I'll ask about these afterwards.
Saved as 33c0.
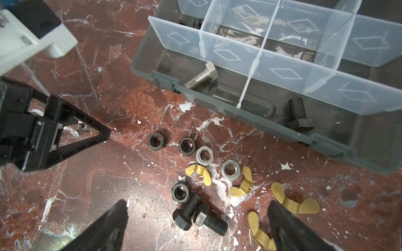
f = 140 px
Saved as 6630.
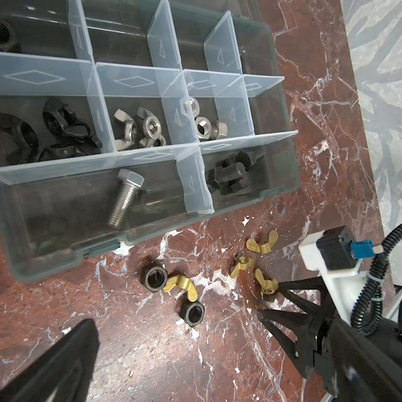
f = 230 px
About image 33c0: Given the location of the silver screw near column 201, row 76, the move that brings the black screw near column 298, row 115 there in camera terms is 11.8cm to the left, 5.5cm up and 2.9cm forward.
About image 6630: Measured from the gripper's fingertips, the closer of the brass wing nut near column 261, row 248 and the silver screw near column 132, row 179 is the silver screw.
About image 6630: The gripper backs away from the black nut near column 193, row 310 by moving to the right.
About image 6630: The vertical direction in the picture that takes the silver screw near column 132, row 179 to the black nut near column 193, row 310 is down.
